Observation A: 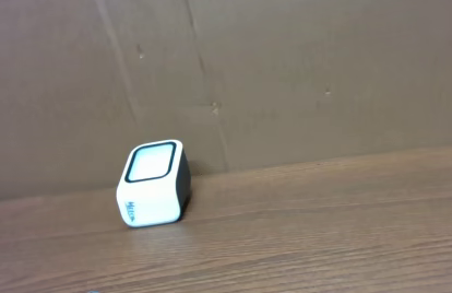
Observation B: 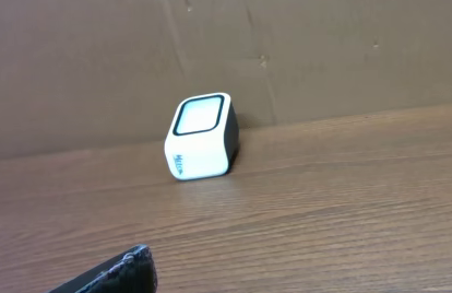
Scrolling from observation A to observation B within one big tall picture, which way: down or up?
down
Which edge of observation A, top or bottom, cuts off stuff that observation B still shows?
bottom
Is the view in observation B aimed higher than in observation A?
no
